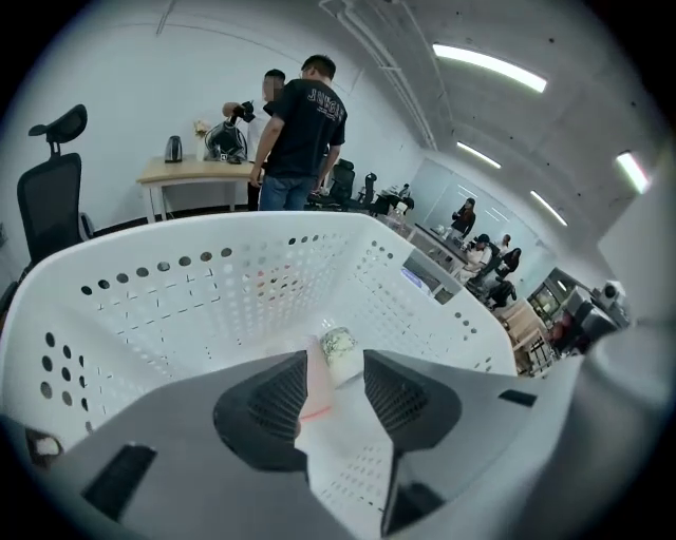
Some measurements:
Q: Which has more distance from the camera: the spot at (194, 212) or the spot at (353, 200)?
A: The spot at (353, 200).
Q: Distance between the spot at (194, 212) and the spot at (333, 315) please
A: Approx. 95.6 inches.
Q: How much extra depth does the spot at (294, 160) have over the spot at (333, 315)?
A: Approx. 18.8 inches.
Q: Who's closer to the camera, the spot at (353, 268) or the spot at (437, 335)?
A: The spot at (437, 335).
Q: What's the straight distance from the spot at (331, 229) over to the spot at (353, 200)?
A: Approx. 121.1 inches.
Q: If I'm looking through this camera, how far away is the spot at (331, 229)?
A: Approx. 7.4 inches.
